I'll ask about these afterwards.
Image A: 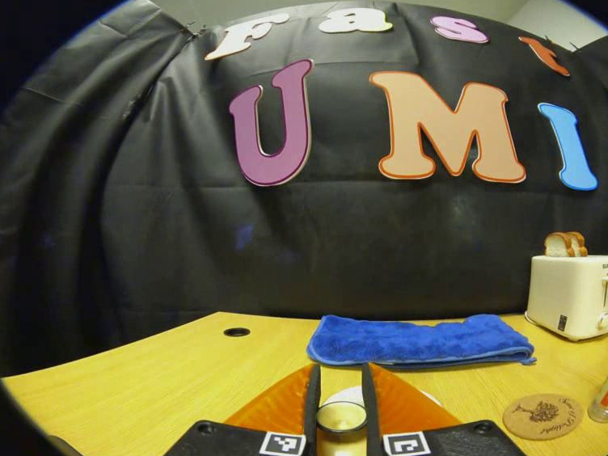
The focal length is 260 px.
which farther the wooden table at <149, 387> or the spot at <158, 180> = spot at <158, 180>
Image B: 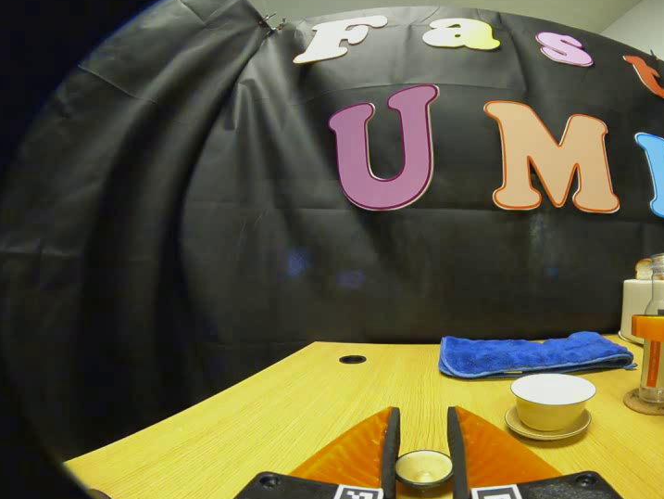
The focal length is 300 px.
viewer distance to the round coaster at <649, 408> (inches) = 5.1
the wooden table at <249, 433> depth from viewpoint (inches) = 10.3
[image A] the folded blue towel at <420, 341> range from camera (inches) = 11.3
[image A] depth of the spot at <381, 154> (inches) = 19.7
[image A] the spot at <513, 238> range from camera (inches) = 16.2
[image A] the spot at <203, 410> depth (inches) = 7.4
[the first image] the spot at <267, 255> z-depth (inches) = 23.0
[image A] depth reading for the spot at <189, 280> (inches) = 24.5
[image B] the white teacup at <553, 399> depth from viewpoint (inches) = 7.0
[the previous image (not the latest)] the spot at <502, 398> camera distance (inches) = 5.9
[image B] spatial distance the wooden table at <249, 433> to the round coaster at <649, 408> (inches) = 18.0
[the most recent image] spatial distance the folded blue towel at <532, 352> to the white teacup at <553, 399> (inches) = 8.2
